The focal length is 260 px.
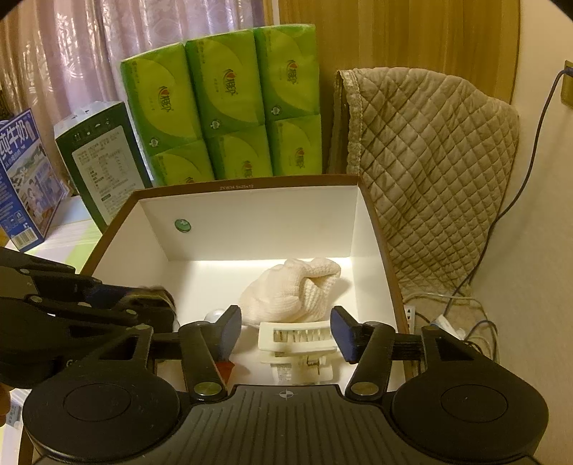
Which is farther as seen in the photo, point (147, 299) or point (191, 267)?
point (191, 267)

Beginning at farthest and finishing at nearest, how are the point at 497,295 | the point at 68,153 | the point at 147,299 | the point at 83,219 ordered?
1. the point at 497,295
2. the point at 83,219
3. the point at 68,153
4. the point at 147,299

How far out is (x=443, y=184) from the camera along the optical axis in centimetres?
46.1

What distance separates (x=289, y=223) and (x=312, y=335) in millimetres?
122

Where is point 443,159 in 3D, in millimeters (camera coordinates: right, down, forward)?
(301, -170, 433)

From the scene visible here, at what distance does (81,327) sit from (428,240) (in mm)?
620

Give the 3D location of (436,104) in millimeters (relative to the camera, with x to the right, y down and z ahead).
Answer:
(260, -249, 365)

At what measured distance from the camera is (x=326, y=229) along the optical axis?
29.2 centimetres

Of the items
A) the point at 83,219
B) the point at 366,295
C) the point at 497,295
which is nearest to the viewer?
the point at 366,295

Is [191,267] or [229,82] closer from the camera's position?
[229,82]

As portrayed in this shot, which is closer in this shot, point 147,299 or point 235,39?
point 147,299

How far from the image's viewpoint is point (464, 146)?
409mm

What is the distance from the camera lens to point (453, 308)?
59.8 cm

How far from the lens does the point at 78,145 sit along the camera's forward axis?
0.290 m

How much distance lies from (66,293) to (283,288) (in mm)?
178

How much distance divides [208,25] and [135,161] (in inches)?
38.77

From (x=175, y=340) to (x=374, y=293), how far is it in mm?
162

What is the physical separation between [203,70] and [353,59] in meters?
0.258

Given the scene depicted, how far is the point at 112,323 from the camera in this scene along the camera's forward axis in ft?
0.383

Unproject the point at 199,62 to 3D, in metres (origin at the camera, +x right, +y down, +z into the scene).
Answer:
(-0.101, -0.216, 0.245)

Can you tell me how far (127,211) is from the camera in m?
0.251

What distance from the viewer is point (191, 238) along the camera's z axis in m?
0.312

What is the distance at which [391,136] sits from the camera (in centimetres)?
40.8
